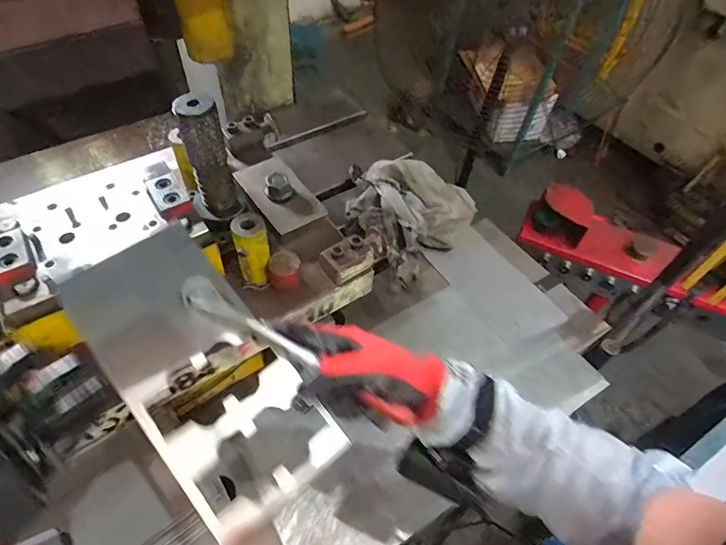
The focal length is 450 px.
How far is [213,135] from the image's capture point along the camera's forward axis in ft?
1.690

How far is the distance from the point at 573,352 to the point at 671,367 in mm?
1205

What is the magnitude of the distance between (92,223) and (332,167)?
0.606 meters

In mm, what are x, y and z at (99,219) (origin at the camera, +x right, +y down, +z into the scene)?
(-319, -65, 534)

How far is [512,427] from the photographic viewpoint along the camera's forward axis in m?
0.375

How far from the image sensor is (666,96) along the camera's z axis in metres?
2.373

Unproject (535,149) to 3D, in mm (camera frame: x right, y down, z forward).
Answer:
(1014, -728, 2718)

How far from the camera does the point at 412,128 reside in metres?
2.735

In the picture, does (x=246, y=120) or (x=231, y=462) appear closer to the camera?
(x=231, y=462)

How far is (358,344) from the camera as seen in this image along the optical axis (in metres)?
0.383

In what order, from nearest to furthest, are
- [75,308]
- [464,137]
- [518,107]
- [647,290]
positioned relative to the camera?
[75,308], [647,290], [518,107], [464,137]

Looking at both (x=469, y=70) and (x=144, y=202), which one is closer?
(x=144, y=202)

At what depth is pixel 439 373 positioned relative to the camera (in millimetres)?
378

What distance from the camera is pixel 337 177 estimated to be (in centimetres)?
105.4

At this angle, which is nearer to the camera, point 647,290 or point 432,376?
point 432,376

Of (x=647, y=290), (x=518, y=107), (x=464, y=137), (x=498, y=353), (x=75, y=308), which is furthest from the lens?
(x=464, y=137)

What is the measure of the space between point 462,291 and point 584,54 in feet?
7.645

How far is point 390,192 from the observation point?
32.12 inches

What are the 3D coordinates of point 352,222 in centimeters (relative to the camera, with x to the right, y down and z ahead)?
(-2.1, -9.2, 83.2)

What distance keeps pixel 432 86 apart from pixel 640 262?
1.730 metres

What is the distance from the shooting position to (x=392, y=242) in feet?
2.717

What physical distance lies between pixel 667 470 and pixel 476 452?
0.148m

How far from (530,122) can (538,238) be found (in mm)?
1523
